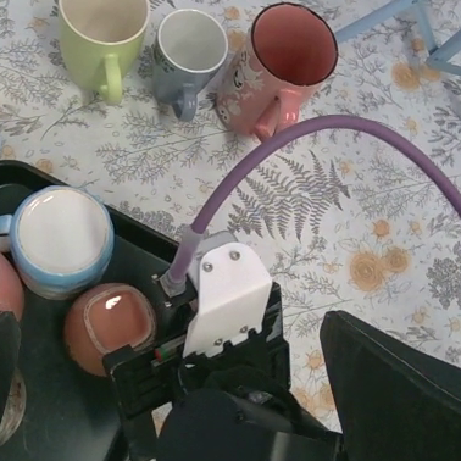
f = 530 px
Is the small pink mug @ (273, 49) less broad than 5 inches? (yes/no)
yes
Which way sideways should the yellow mug @ (104, 0) move so that it sits halfway across the photo horizontally?
right
Tell me if the black tray @ (61, 460) is up or down from the yellow mug @ (104, 0) in this photo.
down
